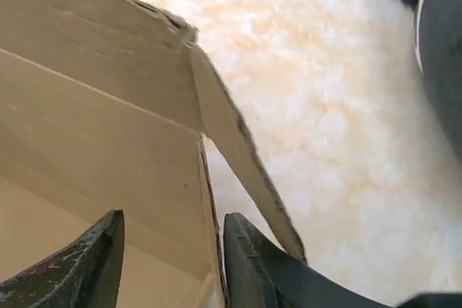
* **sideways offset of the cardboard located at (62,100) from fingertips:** Left by 1.9 inches.
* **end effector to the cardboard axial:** 2.6 inches.
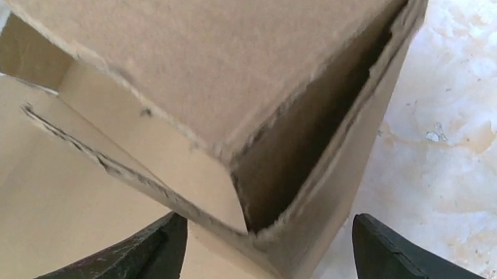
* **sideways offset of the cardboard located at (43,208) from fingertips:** Left by 7.4 inches.
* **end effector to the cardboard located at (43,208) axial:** 3.9 inches.
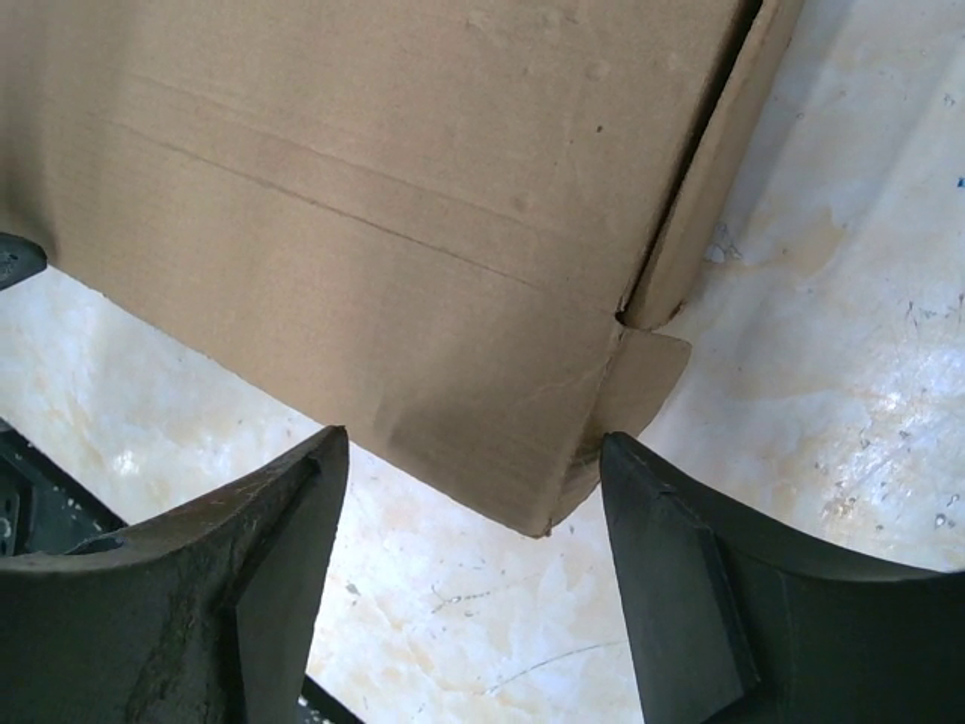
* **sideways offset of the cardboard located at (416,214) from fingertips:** Left by 0.5 inches.
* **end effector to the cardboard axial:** 1.6 inches.
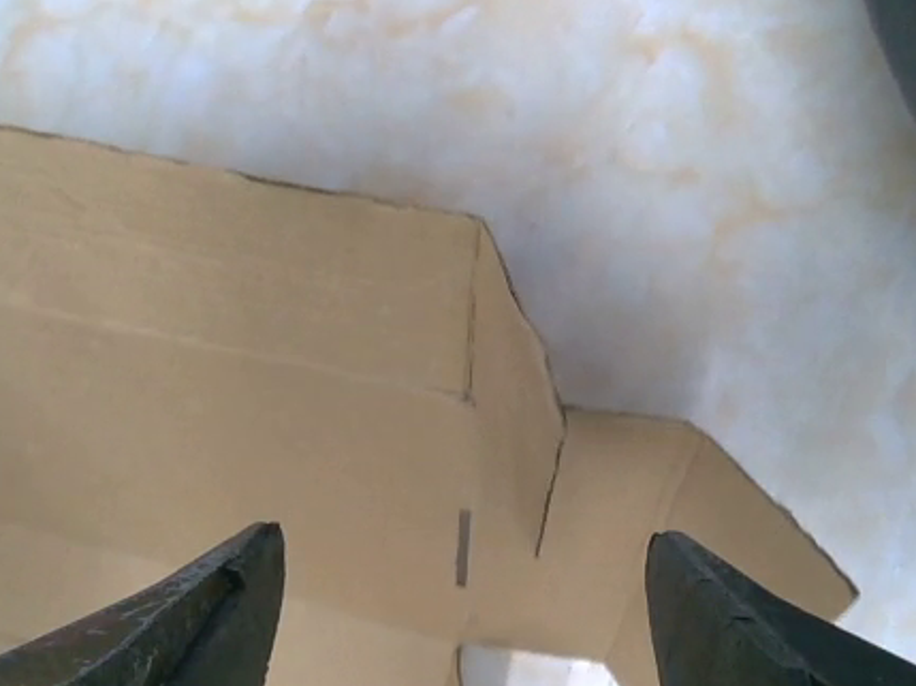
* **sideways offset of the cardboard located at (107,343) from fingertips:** Left by 4.3 inches.
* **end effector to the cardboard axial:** 4.2 inches.
